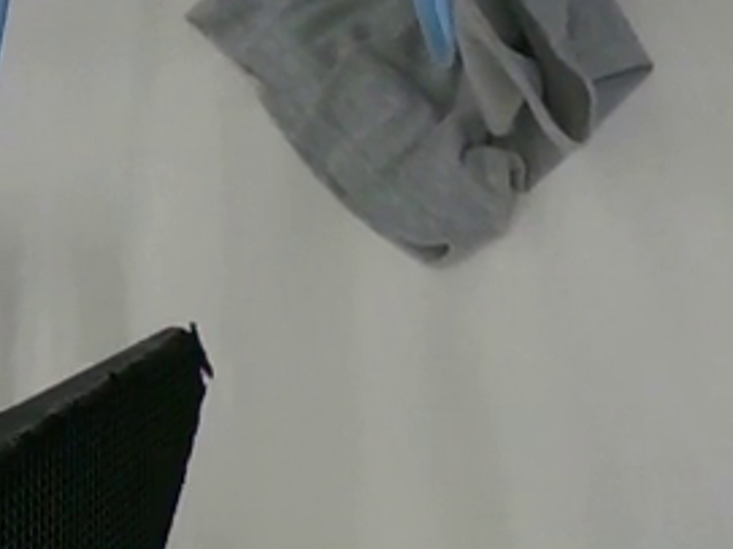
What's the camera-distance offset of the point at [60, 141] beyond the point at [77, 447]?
From the viewpoint, the point at [60, 141] is farther than the point at [77, 447] by approximately 45.3 centimetres.
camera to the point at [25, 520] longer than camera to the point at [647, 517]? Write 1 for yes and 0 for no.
0
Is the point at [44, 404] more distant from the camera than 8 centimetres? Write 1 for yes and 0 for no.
1
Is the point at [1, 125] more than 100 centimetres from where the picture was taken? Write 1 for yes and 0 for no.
0
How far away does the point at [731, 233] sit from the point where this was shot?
From the viewpoint of this photo, the point at [731, 233] is 48.2 centimetres away.
